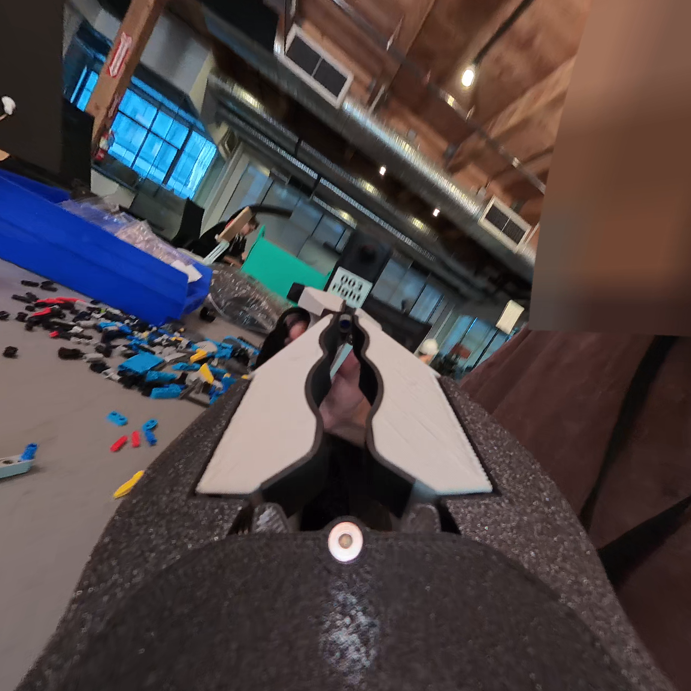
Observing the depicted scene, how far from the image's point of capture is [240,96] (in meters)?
4.677

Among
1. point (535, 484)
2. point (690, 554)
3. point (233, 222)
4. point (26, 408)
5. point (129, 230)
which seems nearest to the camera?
point (535, 484)

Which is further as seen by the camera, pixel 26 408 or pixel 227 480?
pixel 26 408

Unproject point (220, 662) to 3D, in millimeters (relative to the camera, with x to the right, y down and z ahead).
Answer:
(-16, 41, 39)

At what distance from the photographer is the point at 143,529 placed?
57mm

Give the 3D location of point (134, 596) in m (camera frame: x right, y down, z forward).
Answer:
(-0.031, 0.037, 0.045)

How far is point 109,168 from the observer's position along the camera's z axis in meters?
4.814

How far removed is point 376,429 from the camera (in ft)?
0.253

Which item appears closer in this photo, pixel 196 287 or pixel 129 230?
pixel 129 230

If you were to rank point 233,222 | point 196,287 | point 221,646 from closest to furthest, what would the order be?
point 221,646, point 196,287, point 233,222

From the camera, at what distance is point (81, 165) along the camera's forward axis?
143.4cm

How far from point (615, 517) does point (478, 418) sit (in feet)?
0.713

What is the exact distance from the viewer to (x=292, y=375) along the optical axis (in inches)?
3.74

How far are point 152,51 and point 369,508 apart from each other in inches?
252.55

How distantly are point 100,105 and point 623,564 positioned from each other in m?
5.002

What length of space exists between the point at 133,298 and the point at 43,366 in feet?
0.727

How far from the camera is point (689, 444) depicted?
0.638 ft

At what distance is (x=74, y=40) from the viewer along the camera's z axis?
13.544ft

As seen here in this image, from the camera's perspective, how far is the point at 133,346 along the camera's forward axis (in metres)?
0.382

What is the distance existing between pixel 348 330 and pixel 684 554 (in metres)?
0.232

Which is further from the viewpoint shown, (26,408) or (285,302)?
(285,302)

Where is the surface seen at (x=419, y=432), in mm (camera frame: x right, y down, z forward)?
(19, 22, 76)

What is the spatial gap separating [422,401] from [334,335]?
4.9 centimetres
